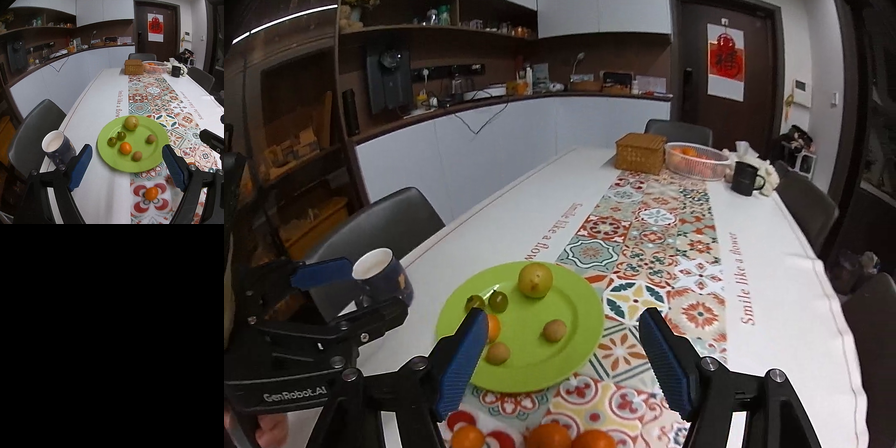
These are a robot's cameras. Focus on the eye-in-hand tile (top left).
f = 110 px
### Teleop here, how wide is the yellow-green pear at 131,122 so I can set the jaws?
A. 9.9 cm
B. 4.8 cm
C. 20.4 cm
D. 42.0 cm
B

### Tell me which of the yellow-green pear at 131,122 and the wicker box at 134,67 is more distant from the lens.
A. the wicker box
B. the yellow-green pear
A

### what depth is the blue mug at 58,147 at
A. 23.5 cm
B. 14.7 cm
A

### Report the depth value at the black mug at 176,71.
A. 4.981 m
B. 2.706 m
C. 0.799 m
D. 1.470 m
C

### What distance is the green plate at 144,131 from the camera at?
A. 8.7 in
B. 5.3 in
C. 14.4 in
C

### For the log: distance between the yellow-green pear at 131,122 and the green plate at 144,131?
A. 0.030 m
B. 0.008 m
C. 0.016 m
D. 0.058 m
D

